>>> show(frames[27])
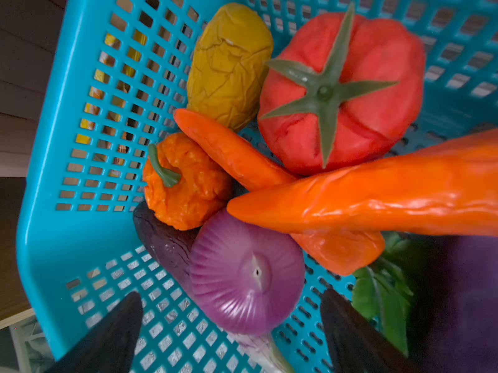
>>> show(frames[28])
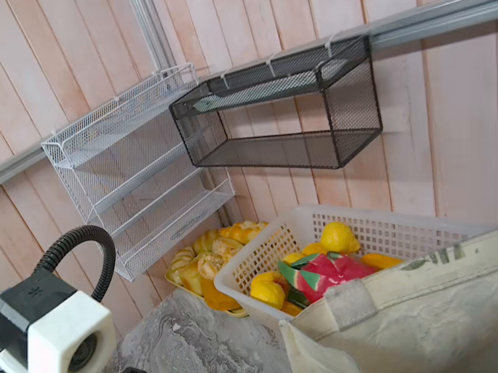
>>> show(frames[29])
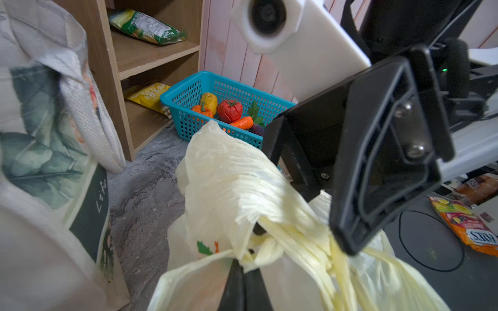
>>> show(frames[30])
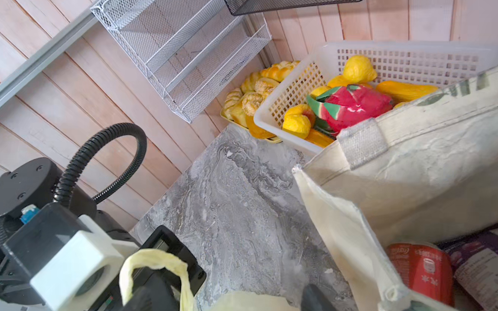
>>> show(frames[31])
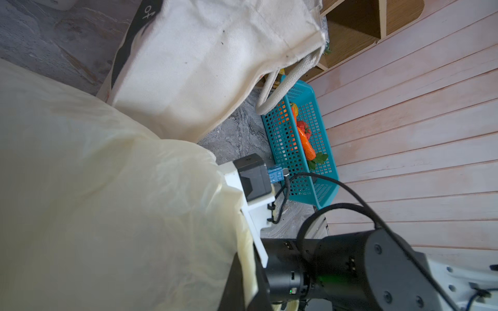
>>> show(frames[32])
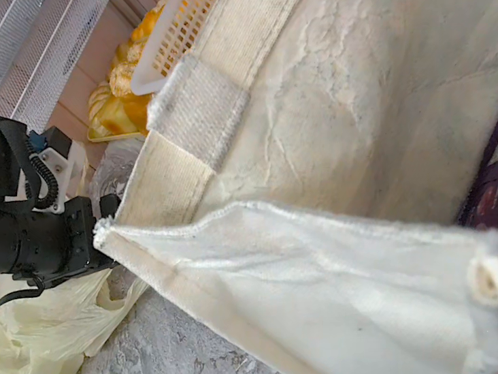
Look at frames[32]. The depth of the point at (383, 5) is 24 cm.
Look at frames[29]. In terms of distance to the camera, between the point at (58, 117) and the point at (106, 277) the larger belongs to the point at (106, 277).
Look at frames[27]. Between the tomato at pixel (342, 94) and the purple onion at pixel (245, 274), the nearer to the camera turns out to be the tomato.
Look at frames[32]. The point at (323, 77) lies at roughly 23 cm from the camera.
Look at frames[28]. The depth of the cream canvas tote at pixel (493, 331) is 37 cm.
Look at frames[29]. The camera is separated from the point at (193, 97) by 51 cm.
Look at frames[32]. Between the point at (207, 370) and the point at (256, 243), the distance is 32 cm.
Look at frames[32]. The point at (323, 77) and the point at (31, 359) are 46 cm apart.
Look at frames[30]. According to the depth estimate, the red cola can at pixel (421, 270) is 31 cm from the camera.
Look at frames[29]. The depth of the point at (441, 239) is 45 cm.
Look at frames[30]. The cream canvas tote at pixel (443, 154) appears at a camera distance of 25 cm.
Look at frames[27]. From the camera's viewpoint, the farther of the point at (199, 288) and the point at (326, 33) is the point at (199, 288).
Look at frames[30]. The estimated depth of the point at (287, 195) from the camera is 53 cm.
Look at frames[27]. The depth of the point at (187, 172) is 14 cm.
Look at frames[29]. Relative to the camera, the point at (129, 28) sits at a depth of 38 cm.
